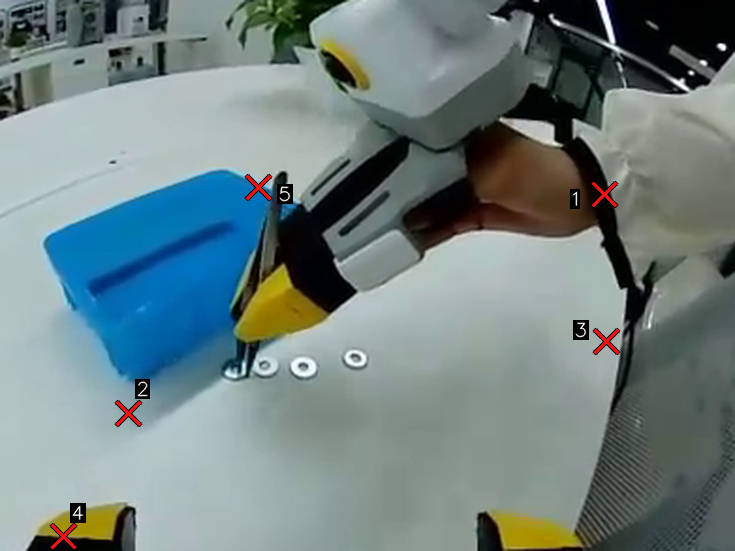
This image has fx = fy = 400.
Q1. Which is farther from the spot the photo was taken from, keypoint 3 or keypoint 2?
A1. Keypoint 3.

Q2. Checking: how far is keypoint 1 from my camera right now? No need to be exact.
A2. 7 in.

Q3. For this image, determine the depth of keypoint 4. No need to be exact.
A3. 2 in.

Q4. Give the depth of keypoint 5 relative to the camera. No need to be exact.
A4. 12 in.

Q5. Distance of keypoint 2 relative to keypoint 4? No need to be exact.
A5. 5 in.

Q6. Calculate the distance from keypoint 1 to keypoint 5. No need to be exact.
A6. 10 in.

